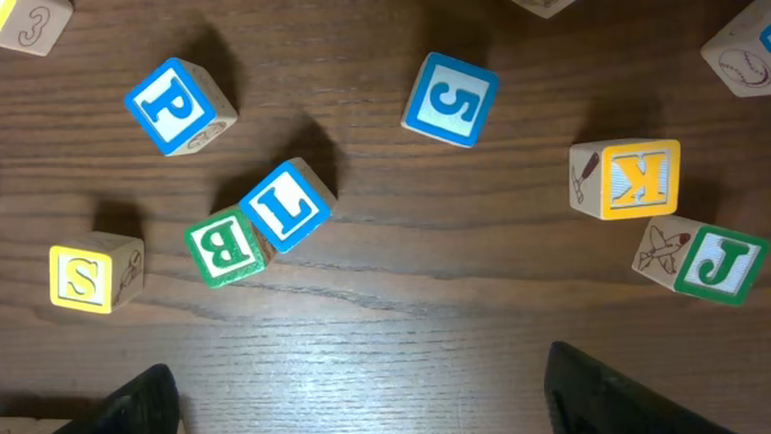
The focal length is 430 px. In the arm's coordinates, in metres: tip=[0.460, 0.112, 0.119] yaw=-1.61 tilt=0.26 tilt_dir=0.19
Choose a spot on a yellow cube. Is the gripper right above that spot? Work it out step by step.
Yellow cube: pixel (96, 262)
Going straight down, the gripper lands at: (362, 259)
Offset right in the image ≈ -0.122 m
Offset up in the image ≈ 0.002 m
Image right, in the arm's axes = (cos(yaw), sin(yaw)) = (cos(-1.61), sin(-1.61)) = (-0.039, -0.999)
Image up, in the arm's axes = (-sin(yaw), cos(yaw)) = (0.999, -0.039)
Move = offset right × image right + offset up × image up = -0.122 × (-0.039, -0.999) + 0.002 × (0.999, -0.039) = (0.007, 0.122) m
Target = tip + move = (0.460, 0.112) + (0.007, 0.122) = (0.467, 0.234) m
Distance to move = √(0.007² + 0.122²) = 0.122 m
Lined up (within 0.02 m)? 0.122 ≥ 0.02, so no
